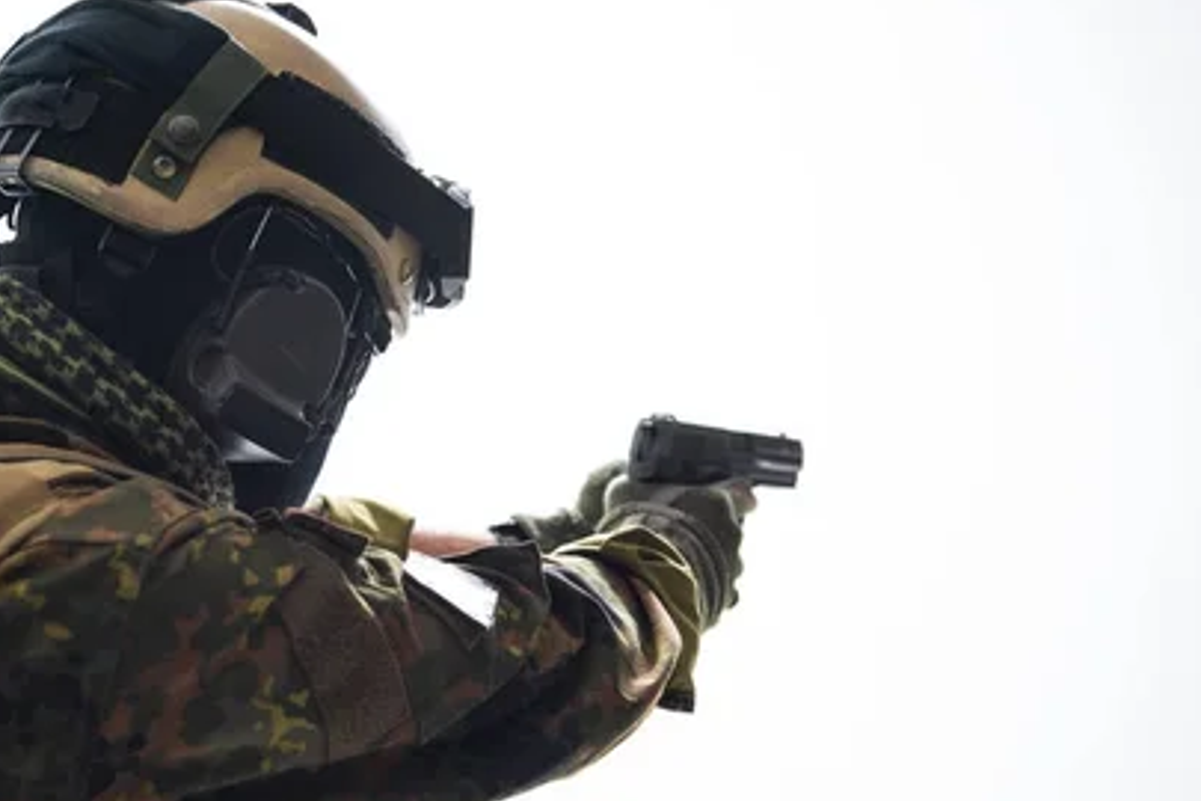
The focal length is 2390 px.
the tan helmet @ (212, 132) observed depth (cm):
150
the pistol-the camouflage jacket closer to camera:
camouflage jacket
point (472, 660)/point (117, 286) closer to camera:
point (472, 660)
point (155, 793) range from camera (cm):
126
point (158, 594) depth value (cm):
127
est. distance the camouflage jacket @ (194, 743) to the tan helmet @ (212, 132) (cm):
43
3D dist point (472, 660) to the pistol @ (710, 455) (cm):
40
dist point (117, 286) to point (155, 793) (cm):
37
